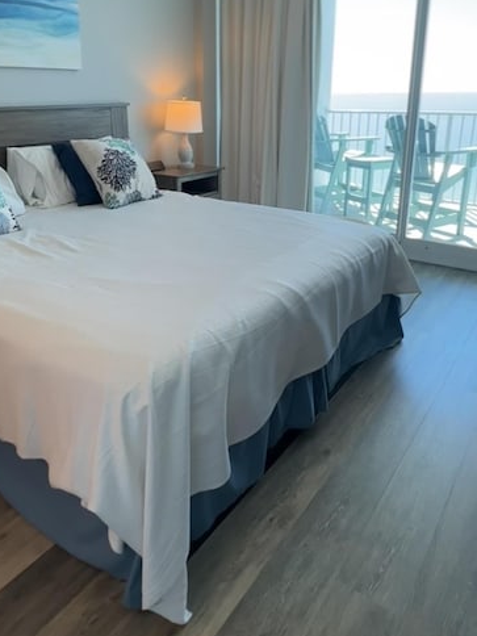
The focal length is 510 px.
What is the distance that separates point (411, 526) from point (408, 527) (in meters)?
0.02

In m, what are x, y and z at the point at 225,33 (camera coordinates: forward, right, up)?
(4.05, -0.11, 2.43)

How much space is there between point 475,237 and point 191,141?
2.46m

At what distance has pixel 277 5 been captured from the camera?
373 cm

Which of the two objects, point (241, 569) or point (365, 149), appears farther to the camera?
point (365, 149)

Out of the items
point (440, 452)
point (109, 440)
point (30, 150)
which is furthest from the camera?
point (30, 150)

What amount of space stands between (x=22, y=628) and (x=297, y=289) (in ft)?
4.06

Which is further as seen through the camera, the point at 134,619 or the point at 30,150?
the point at 30,150

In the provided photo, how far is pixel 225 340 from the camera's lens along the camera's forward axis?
1.46m

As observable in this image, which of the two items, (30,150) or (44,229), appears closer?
(44,229)

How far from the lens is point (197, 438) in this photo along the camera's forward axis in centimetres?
140

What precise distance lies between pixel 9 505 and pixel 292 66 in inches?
140

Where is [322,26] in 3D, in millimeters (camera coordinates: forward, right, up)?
(3752, 658, 2289)

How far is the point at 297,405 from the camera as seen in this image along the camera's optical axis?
2046 millimetres

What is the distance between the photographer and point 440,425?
222 centimetres

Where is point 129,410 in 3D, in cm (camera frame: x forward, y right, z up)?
(124, -26, -21)

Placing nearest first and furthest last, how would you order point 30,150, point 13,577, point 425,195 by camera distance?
point 13,577 < point 30,150 < point 425,195

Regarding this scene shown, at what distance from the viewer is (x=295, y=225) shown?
8.01ft

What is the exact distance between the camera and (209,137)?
173 inches

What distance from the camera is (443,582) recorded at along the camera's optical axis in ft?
5.18

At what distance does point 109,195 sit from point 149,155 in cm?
129

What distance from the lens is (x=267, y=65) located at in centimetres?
394

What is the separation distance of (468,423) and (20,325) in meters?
1.80
